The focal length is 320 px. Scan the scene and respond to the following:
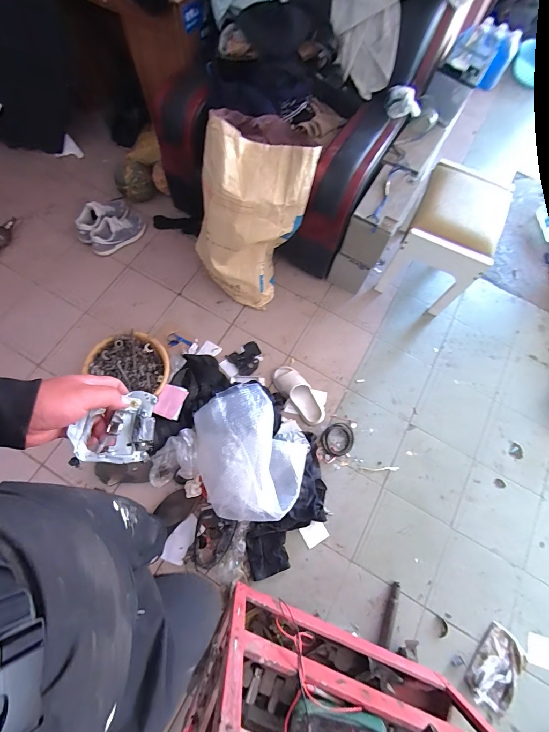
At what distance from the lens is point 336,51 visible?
1.214 metres

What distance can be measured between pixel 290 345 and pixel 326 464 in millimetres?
540

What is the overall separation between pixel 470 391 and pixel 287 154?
1.235m

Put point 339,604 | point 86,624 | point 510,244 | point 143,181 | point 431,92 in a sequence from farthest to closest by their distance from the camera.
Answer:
point 510,244, point 143,181, point 431,92, point 339,604, point 86,624

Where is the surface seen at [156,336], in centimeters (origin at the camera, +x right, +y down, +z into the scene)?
(-52.1, -13.2, 143.2)

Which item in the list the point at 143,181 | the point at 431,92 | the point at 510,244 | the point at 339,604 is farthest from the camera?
the point at 510,244

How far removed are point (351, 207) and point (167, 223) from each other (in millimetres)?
918

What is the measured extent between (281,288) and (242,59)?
2.875ft

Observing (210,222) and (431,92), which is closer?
(210,222)

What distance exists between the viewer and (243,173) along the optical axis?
1075 millimetres

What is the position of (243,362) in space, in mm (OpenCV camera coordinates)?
(-139, -15, 1439)

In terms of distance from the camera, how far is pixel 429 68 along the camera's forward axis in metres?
1.341

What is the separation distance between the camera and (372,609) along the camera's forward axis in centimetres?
116.8

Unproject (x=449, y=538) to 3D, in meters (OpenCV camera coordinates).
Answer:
(0.681, 0.673, 1.259)

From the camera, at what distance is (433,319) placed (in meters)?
1.561

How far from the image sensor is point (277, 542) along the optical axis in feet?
3.963

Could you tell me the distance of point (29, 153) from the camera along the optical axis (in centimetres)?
164.5

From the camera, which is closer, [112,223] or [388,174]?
[388,174]

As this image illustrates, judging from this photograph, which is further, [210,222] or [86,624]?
[210,222]

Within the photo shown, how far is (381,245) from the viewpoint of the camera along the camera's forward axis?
1.271 m

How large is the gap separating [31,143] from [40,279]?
0.721m

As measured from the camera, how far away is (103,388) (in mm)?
409

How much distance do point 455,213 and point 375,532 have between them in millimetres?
1283
